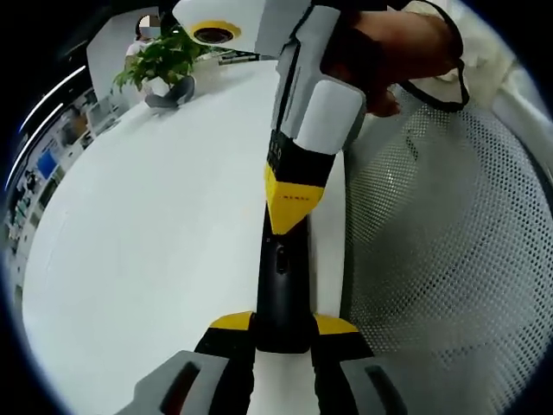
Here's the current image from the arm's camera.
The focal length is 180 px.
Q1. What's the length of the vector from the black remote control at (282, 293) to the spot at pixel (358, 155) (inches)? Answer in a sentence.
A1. The spot at pixel (358, 155) lies at a distance from the black remote control at (282, 293) of about 7.4 inches.

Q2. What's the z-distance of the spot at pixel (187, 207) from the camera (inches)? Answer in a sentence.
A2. Seen from the camera, the spot at pixel (187, 207) lies at a depth of 7.3 inches.

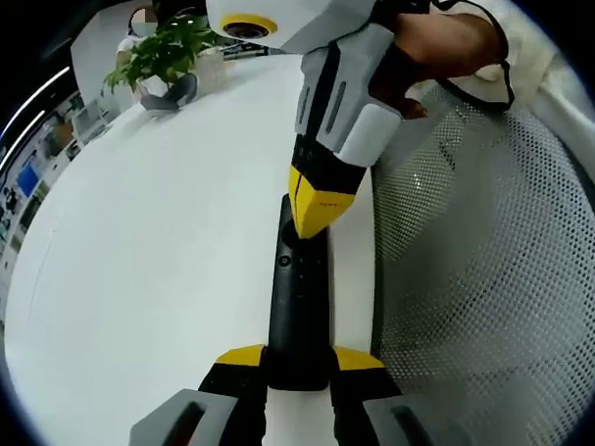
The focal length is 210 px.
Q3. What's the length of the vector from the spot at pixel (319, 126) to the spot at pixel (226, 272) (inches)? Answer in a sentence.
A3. The spot at pixel (226, 272) lies at a distance from the spot at pixel (319, 126) of about 5.0 inches.

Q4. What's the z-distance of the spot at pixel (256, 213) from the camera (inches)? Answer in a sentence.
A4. Seen from the camera, the spot at pixel (256, 213) lies at a depth of 7.5 inches.

